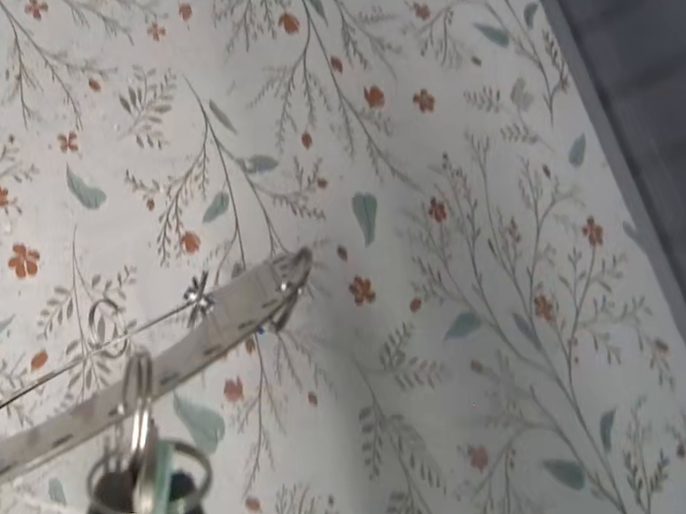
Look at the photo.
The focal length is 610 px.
Operator: Depth estimate for pixel (131, 117), please. Roughly is fine.
Robot: 0.34 meters
Operator: Depth estimate for pixel (611, 240), please. Roughly is fine.
Robot: 0.51 meters
Operator: Depth estimate for pixel (556, 478), please. Roughly is fine.
Robot: 0.44 meters
